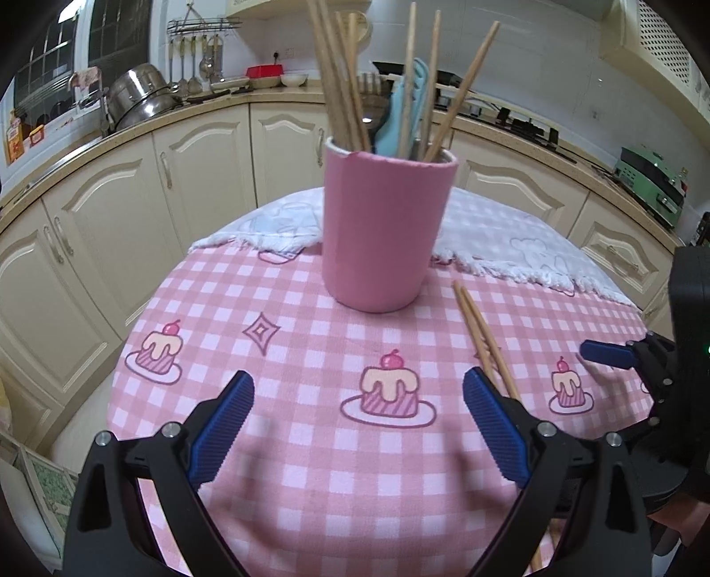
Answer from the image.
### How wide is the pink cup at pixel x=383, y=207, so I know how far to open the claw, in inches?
about 2.8 in

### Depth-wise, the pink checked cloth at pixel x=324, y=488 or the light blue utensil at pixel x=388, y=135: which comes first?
the pink checked cloth

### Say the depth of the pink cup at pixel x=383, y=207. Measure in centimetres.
about 13.8 cm

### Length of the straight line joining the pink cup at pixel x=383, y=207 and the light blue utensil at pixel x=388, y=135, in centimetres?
about 7.5 cm

